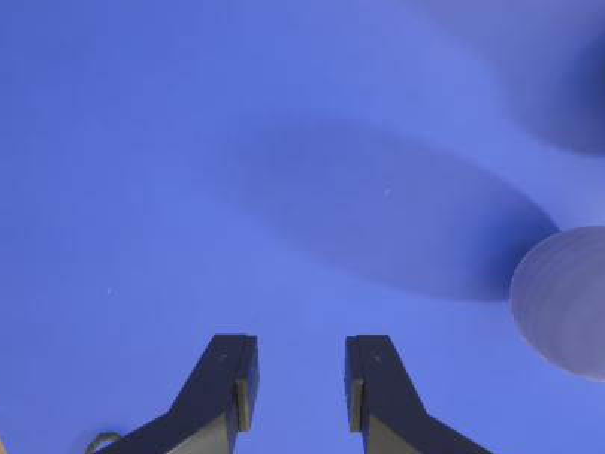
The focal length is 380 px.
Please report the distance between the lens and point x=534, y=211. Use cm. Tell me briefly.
Point x=534, y=211 lies at roughly 18.8 cm from the camera.
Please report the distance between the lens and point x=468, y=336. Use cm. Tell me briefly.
Point x=468, y=336 lies at roughly 21.1 cm from the camera.
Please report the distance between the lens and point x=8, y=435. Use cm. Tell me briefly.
Point x=8, y=435 lies at roughly 24.8 cm from the camera.
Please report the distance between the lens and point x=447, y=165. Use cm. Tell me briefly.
Point x=447, y=165 lies at roughly 18.4 cm from the camera.
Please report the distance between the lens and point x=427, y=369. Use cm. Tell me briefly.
Point x=427, y=369 lies at roughly 21.8 cm from the camera.
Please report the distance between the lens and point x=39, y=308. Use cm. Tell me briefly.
Point x=39, y=308 lies at roughly 21.8 cm from the camera.
